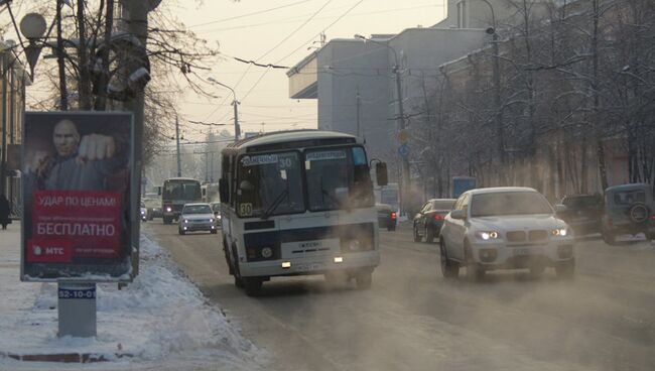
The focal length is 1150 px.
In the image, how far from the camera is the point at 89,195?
11.5 m

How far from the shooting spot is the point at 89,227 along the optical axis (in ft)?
38.0

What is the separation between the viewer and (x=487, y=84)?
60.0 metres

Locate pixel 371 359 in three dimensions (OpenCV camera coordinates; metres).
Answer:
(0.42, 1.68, 11.12)

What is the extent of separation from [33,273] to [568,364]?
5.33 m

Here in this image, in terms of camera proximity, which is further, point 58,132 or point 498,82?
point 498,82

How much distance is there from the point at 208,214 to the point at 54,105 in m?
26.6

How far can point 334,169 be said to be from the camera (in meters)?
20.1

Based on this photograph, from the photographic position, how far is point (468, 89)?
65062mm

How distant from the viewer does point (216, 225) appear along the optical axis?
6191 centimetres

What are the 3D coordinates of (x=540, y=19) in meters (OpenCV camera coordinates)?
(9.61, -7.47, 51.81)

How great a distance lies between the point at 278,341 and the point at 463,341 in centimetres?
216

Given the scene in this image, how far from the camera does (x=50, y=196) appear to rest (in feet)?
37.7

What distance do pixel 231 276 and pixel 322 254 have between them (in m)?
6.16

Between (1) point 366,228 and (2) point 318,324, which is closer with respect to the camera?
(2) point 318,324

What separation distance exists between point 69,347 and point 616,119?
3385 cm

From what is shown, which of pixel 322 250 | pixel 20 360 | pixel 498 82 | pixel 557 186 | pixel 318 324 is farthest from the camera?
pixel 557 186

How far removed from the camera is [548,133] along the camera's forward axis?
166 ft

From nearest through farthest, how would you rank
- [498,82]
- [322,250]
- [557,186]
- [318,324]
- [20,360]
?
[20,360]
[318,324]
[322,250]
[498,82]
[557,186]

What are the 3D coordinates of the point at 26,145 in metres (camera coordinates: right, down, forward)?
(-2.97, -0.39, 11.34)

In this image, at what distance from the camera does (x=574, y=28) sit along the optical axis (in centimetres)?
4744

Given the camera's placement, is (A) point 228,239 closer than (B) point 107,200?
No

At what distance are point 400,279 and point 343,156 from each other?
11.1 ft
